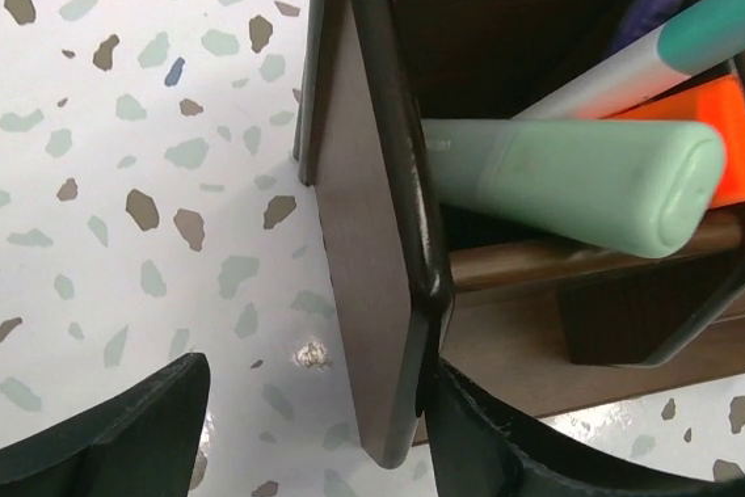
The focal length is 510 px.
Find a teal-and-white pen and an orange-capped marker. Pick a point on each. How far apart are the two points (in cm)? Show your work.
Teal-and-white pen: pixel (715, 29), depth ≈ 9.4 cm
Orange-capped marker: pixel (718, 102), depth ≈ 9.9 cm
Gap across the image ≈ 1.3 cm
Depth gap = 9.9 − 9.4 = 0.5 cm
Total distance = √(gap across the image² + depth gap²) = √(1.3² + 0.5²) = 1.4 cm
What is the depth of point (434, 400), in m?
0.14
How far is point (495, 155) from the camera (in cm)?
11.4
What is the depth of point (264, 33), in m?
0.25
